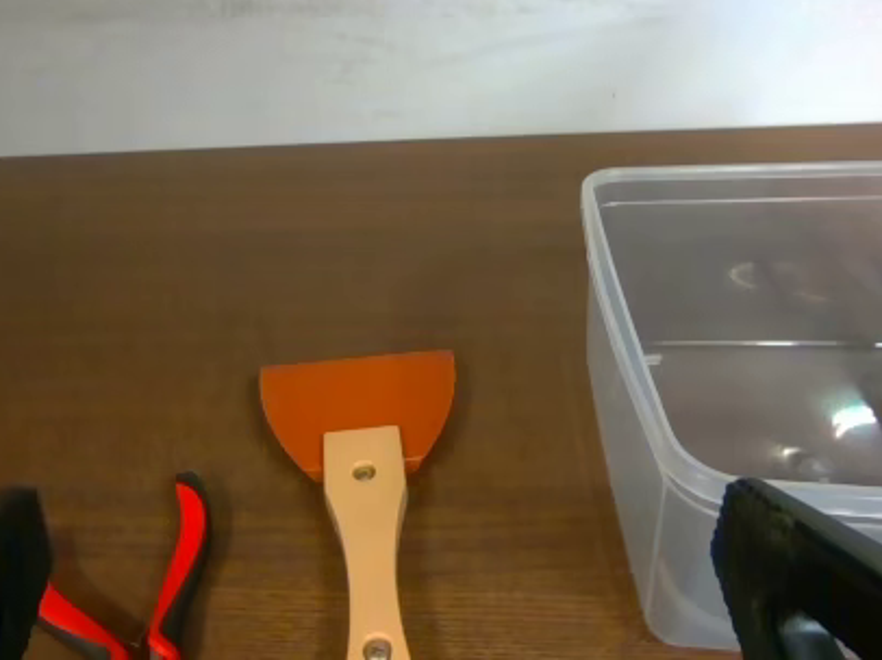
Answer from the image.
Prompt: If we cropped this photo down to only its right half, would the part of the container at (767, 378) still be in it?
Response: yes

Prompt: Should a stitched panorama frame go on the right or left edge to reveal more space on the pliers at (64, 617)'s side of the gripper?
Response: left

